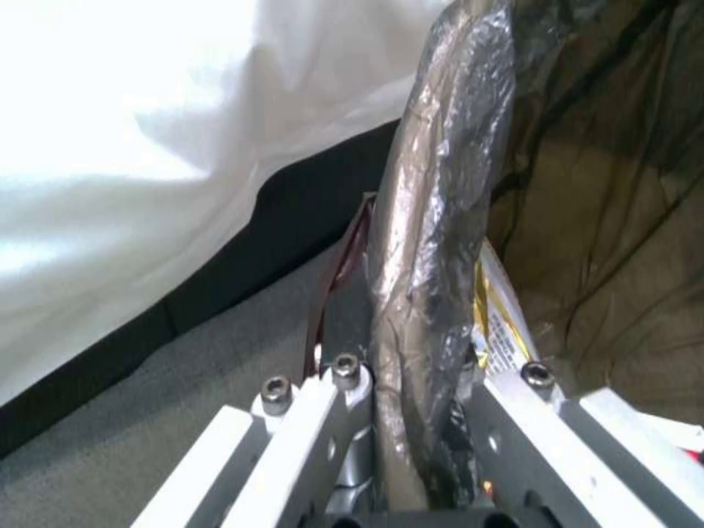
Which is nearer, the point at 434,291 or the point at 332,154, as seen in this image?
the point at 434,291

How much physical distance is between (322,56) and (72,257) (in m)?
0.120

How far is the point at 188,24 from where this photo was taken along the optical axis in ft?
0.400

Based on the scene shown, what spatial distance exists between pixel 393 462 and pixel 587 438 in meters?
0.047

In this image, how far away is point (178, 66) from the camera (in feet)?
0.408

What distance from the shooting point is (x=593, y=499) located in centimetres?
6.2

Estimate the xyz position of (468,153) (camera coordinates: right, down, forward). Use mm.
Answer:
(36, -26, 108)

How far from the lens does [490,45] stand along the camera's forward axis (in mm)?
106

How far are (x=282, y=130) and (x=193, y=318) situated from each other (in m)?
0.159

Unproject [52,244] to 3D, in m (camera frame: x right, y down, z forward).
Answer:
(-0.102, -0.006, 0.121)

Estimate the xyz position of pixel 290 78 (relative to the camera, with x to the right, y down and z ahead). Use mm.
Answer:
(-27, -65, 162)

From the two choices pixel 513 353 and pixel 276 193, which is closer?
pixel 513 353

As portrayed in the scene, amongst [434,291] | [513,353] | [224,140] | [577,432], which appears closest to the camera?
[577,432]

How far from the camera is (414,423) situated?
0.326ft

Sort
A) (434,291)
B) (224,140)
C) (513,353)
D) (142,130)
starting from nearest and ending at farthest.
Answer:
1. (434,291)
2. (142,130)
3. (224,140)
4. (513,353)

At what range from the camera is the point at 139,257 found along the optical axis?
152 millimetres

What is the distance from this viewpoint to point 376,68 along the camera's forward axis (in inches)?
8.17

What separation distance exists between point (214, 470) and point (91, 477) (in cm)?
24.3

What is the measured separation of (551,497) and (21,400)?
28.1 centimetres

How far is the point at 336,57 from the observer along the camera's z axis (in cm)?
17.6

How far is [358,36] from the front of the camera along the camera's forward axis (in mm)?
176

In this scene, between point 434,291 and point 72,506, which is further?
point 72,506

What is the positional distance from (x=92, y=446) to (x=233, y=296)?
12.5 centimetres
